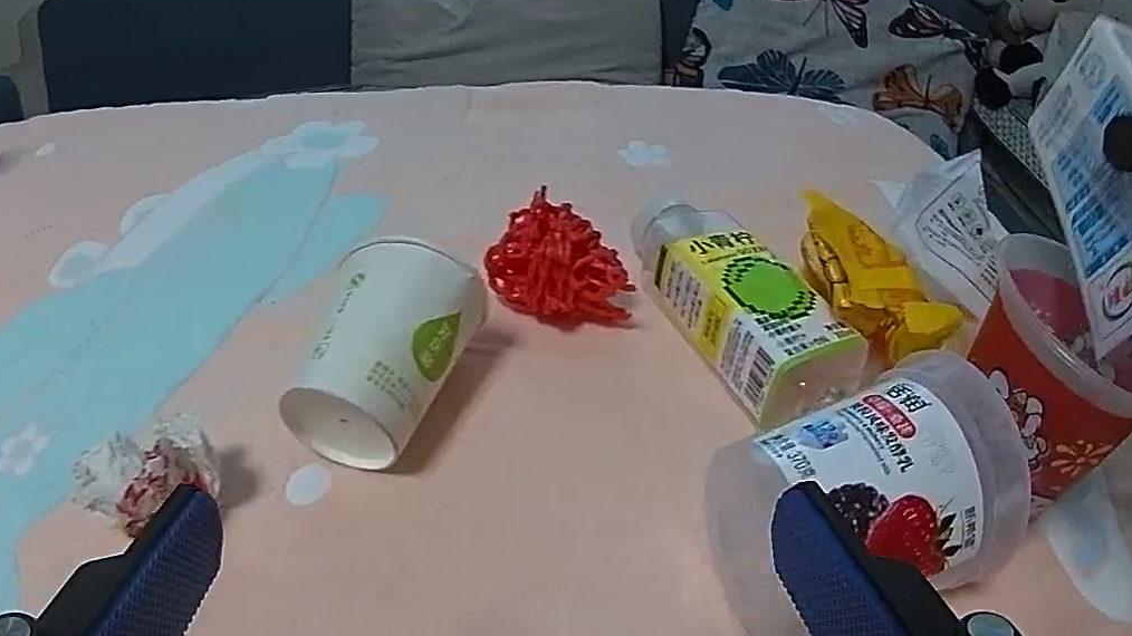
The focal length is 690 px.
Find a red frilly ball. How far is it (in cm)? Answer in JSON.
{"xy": [555, 265], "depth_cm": 32.3}
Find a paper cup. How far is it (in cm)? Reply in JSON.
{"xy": [387, 354], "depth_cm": 26.1}
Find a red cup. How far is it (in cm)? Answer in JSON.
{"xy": [1052, 387], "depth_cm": 15.9}
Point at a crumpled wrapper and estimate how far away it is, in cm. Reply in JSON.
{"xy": [147, 471], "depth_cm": 22.2}
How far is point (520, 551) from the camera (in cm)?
24.5
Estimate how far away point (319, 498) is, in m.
0.268
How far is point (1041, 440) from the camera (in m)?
0.168
